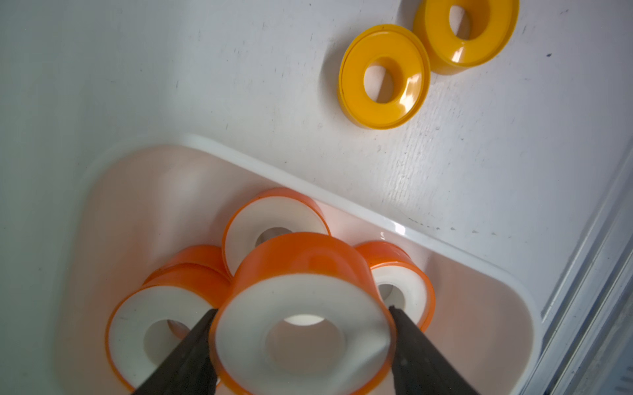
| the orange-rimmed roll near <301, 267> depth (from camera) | 0.07 metres |
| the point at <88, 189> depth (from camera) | 0.09 metres |
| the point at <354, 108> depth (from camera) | 0.14 metres |
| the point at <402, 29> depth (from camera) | 0.13 metres |
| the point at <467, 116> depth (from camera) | 0.16 metres |
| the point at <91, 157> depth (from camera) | 0.15 metres |
